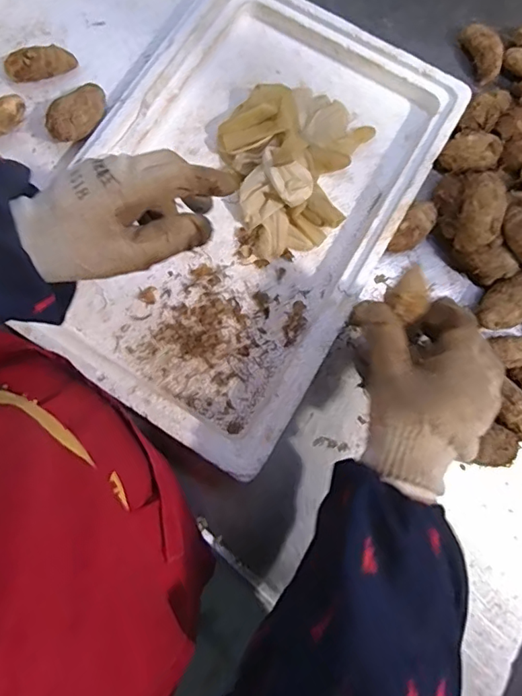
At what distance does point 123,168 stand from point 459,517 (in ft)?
1.509

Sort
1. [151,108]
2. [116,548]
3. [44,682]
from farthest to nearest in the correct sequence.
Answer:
[151,108] > [116,548] > [44,682]

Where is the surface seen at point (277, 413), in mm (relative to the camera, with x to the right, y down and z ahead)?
(14, 53, 491)

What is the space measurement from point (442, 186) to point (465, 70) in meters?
0.171

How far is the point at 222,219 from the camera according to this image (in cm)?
52.9

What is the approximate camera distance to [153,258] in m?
0.315

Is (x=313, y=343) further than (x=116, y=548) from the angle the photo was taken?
Yes

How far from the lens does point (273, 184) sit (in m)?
0.494

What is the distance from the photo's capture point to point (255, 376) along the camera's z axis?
52.2 centimetres

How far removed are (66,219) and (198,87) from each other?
32.8cm

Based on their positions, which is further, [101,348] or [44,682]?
[101,348]

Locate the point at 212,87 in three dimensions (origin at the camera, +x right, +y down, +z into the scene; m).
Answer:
(-0.056, -0.299, 0.532)

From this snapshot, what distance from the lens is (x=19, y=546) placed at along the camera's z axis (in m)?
0.237

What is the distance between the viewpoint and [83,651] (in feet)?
0.788

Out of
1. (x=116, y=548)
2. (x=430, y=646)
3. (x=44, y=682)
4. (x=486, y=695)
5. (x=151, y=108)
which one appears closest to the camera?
(x=44, y=682)

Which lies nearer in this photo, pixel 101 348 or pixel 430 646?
pixel 430 646

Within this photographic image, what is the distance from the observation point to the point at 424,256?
0.556m

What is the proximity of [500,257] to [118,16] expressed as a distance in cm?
50.6

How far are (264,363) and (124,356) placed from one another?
0.138 meters

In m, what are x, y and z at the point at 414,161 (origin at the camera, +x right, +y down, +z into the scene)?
(0.161, -0.198, 0.514)

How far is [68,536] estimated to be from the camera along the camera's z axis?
0.263m

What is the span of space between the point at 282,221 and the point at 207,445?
0.752ft

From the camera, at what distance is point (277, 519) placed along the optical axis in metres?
0.578
